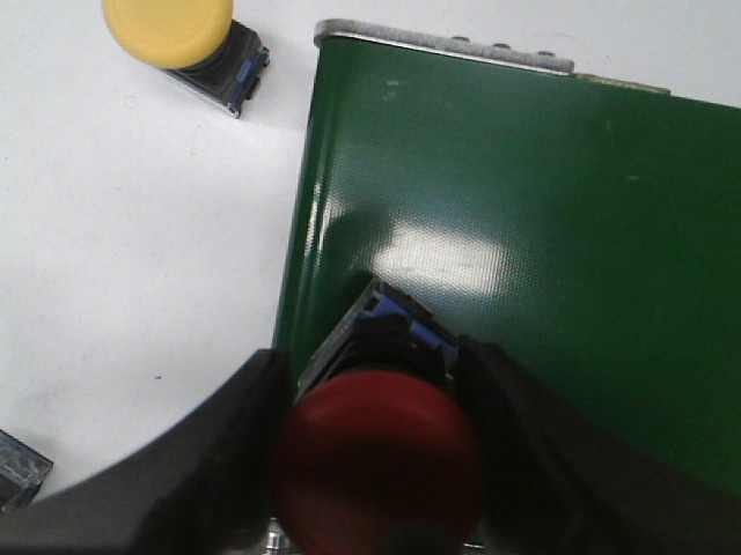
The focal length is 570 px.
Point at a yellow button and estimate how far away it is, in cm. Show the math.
Location: (168, 34)
Edge pixels: (112, 34), (226, 34)
Size in pixels = 226 − 112 = 114 px
Physical size ≈ 3.3 cm
Depth = focal length × physical size / size in pixels = 570 × 3.3 / 114 = 16.5 cm
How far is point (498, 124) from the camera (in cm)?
17.8
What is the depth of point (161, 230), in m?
0.245
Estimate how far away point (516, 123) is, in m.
0.179
